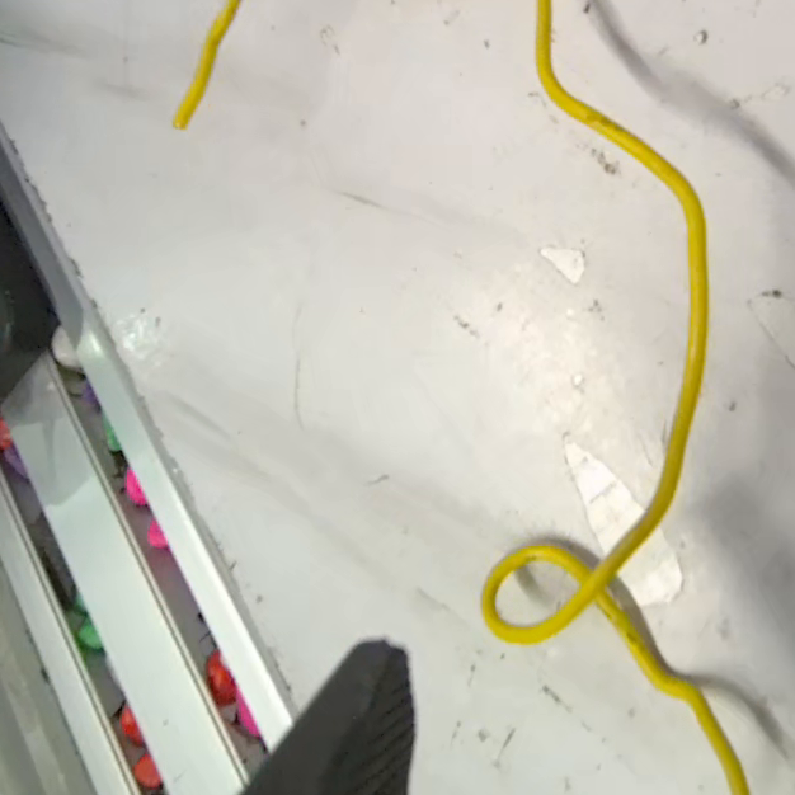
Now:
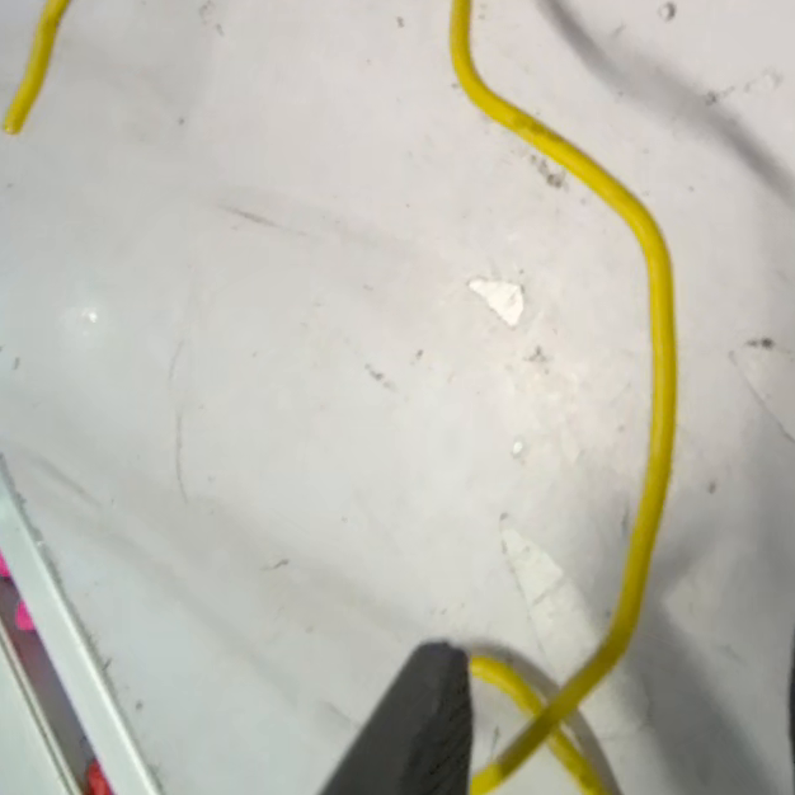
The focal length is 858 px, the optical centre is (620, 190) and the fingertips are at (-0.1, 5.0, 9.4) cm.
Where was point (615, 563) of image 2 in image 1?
[655, 468]
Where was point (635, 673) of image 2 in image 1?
[671, 555]
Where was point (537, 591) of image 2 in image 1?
[593, 492]
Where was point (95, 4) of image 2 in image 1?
[237, 28]
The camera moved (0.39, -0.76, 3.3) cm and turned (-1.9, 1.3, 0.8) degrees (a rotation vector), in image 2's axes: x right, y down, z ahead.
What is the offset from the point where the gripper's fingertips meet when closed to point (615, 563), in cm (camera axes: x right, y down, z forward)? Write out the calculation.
Match in image 1: (655, 468)
Lens distortion: small
Without the rotation = (655, 468) rotated by (1.9, -1.3, -0.8) degrees = (639, 436)
Shift in y = 436 - 563 = -127 px
Pixels from centre = 436 - 190 = 246 px
Depth = (focal length * move down - pixels from centre * move ahead) / shift = (858 * (-0.76) - 246 * 3.3) / (-127) = (-652.08 - 811.8) / (-127) = -1463.88 / (-127) = 11.5 cm
Right of the camera ≈ -0.1 cm
Down from the camera ≈ 4.7 cm
Offset = (right, down, depth) - fingertips = (-0.1, 4.7, 11.5) - (-0.1, 5.0, 9.4) = (0.0, -0.3, 2.1) cm
Between the fingers? no
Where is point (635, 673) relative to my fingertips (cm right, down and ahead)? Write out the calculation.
Match in image 1: (671, 555)
Lens distortion: small
Without the rotation = (671, 555) rotated by (1.9, -1.3, -0.8) degrees = (656, 521)
Shift in y = 521 - 673 = -152 px
Pixels from centre = 521 - 190 = 331 px
Depth = (focal length * move down - pixels from centre * move ahead) / shift = (858 * (-0.76) - 331 * 3.3) / (-152) = (-652.08 - 1092.3) / (-152) = -1744.38 / (-152) = 11.5 cm
Right of the camera ≈ 0.2 cm
Down from the camera ≈ 6.1 cm
Offset = (right, down, depth) - fingertips = (0.2, 6.1, 11.5) - (-0.1, 5.0, 9.4) = (0.3, 1.1, 2.1) cm
Between the fingers? maybe
